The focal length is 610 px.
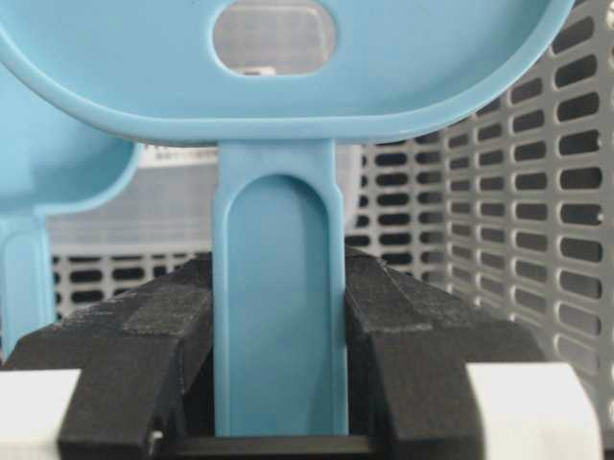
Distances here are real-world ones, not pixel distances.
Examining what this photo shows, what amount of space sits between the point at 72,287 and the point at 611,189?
33.7 cm

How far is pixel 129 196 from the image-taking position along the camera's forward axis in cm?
35.2

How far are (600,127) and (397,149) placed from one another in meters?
0.172

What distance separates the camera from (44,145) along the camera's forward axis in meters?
0.350

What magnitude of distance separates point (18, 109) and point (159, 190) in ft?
0.306

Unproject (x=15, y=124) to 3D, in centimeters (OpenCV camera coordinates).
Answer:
(-16.1, -5.9, 34.9)

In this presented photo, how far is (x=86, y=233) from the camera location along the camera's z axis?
1.150 ft

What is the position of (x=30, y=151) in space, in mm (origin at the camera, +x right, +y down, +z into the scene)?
(-152, -43, 349)

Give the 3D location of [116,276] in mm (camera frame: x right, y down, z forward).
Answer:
(-128, 36, 437)

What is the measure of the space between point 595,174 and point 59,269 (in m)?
0.355

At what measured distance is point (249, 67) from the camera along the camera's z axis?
353 millimetres

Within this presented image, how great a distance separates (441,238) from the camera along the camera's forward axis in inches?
16.84

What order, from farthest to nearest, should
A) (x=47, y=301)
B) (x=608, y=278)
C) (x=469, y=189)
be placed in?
(x=469, y=189)
(x=47, y=301)
(x=608, y=278)

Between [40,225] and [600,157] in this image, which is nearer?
[600,157]

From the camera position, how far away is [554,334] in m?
0.311

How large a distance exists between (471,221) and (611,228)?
125mm

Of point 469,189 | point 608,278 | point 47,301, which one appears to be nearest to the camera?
point 608,278

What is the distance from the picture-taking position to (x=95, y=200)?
0.325 meters

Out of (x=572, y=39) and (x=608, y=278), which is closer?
(x=608, y=278)

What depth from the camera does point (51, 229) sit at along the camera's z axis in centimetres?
34.9

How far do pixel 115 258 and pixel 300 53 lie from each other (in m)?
0.196

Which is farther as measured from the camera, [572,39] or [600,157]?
[572,39]

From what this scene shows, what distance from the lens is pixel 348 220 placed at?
1.163 feet
